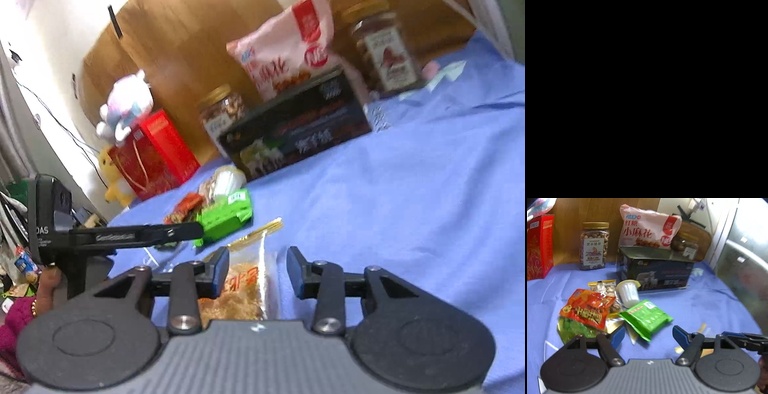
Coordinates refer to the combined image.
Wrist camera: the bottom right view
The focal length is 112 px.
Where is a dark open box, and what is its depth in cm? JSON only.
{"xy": [656, 270], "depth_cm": 25.6}
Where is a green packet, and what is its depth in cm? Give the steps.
Pixel: (647, 317)
Edges: (634, 305), (659, 330)
Apparent span = sqrt((659 - 634)^2 + (330 - 305)^2) = 35 px
Actual span: about 6.1 cm
Distance = focal length * actual span / apparent span = 112 * 6.1 / 35 = 19.5 cm
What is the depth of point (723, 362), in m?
0.049
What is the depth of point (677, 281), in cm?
31.2
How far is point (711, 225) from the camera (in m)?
0.469
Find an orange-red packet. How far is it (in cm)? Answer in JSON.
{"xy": [587, 308], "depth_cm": 15.7}
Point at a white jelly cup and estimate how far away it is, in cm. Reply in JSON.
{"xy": [629, 292], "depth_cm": 20.6}
